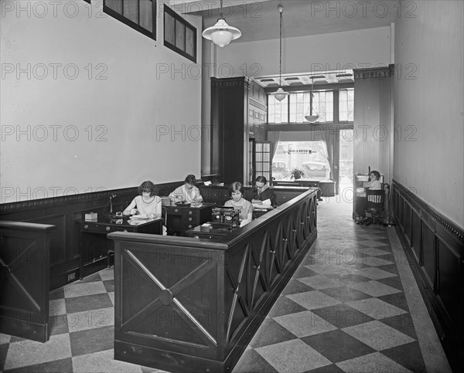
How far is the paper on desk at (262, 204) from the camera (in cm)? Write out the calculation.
Endpoints: (252, 204), (271, 203)
Actual span ≈ 31.9 cm
Span in the image = √((271 − 252)² + (204 − 203)²) = 19 px
Focal length ≈ 400 px
Distance from the camera = focal length × actual span / span in the image = 400 × 31.9 / 19 = 671.6 cm
